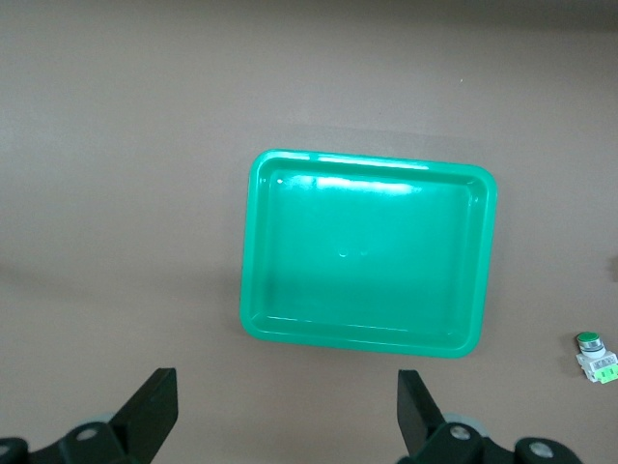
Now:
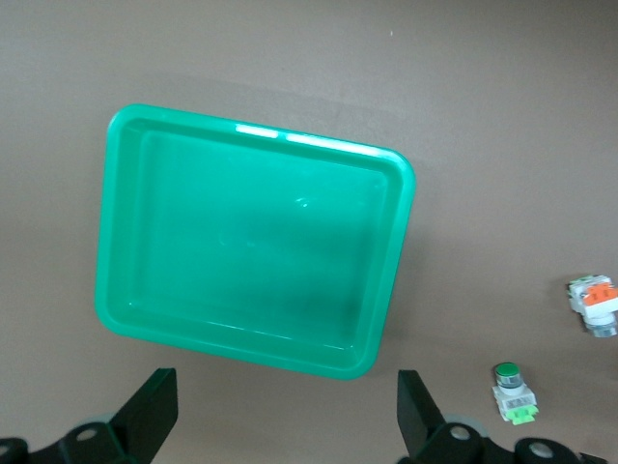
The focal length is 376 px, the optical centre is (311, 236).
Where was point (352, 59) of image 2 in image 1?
[433, 101]
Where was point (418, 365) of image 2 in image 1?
[513, 340]
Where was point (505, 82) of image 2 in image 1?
[552, 107]
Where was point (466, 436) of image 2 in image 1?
on the gripper
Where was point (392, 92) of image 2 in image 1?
[466, 123]
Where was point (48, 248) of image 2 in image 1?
[191, 274]
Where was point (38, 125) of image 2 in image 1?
[184, 174]
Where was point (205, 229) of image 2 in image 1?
[324, 245]
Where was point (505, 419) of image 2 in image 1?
[593, 380]
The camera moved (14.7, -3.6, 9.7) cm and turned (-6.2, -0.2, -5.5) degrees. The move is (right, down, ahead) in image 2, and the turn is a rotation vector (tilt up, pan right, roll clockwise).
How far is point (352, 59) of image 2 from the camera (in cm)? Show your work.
In image 1: (433, 101)
Lens distortion: small
Without the rotation = (433, 101) rotated by (6.2, 0.2, 5.5) degrees = (455, 66)
Shift in x = 455 - 352 = 103 px
Pixels from centre = 455 - 311 = 144 px
Depth = (focal length * move right - pixels from centre * move ahead) / shift = (376 * 14.7 - 144 * 9.7) / 103 = (5527.2 - 1396.8) / 103 = 4130.4 / 103 = 40.1 cm
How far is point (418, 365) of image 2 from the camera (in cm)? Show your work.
In image 1: (513, 340)
Lens distortion: small
Without the rotation = (513, 340) rotated by (6.2, 0.2, 5.5) degrees = (501, 316)
Shift in x = 501 - 418 = 83 px
Pixels from centre = 501 - 311 = 190 px
Depth = (focal length * move right - pixels from centre * move ahead) / shift = (376 * 14.7 - 190 * 9.7) / 83 = (5527.2 - 1843) / 83 = 3684.2 / 83 = 44.4 cm
